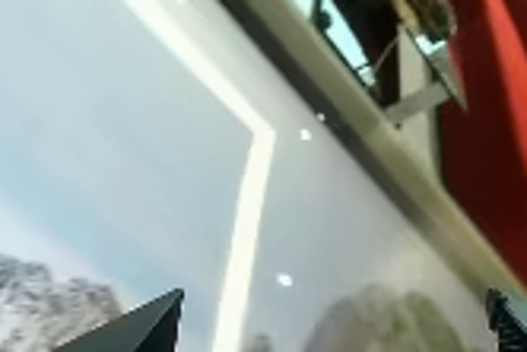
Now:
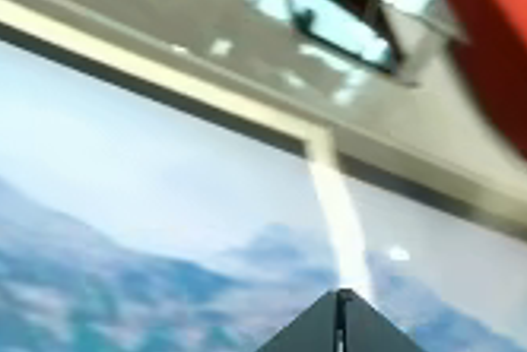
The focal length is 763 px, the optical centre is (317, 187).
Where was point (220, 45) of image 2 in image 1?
hidden
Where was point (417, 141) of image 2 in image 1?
hidden
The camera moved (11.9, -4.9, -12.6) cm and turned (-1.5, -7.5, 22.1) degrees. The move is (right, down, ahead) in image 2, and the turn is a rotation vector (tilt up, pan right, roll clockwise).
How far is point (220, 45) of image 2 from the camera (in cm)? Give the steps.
Same point in image 1: hidden, so can't triangulate
Depth by eye ≈ 196.6 cm
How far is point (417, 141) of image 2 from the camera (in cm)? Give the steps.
Same point in image 1: hidden, so can't triangulate
Depth by eye ≈ 220.0 cm
